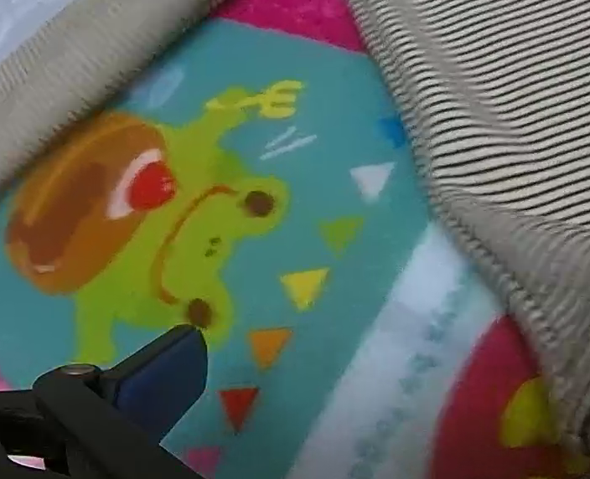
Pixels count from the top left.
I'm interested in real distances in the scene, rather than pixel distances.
**Let me check the distance from the point at column 504, row 163 to the point at column 100, row 327. Round it.**
Close to 15 cm.

**Let me check the distance from the point at column 349, row 446 to the point at column 135, row 23. Round it.**
Close to 20 cm.

**Let me check the distance from the point at column 584, row 57 to the point at column 343, row 68. Round it.**
Close to 9 cm.

